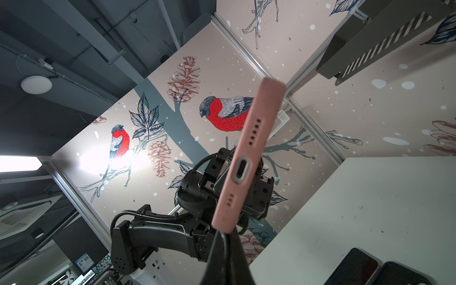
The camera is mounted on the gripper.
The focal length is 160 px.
<question>Moving the pink-edged phone so it sits at the black phone case at x=395, y=274: farther from the camera, or closer to the camera?
A. farther
B. closer</question>
<answer>A. farther</answer>
<question>Which way, left or right, should the black phone case at x=395, y=274 be dragged across the image to reach the pink-edged phone?
A. left
B. right</question>
<answer>A. left</answer>
<question>The pink-edged phone is the goal: which vertical direction on screen gets the black phone case at x=395, y=274 there?
A. down
B. up</question>
<answer>B. up</answer>
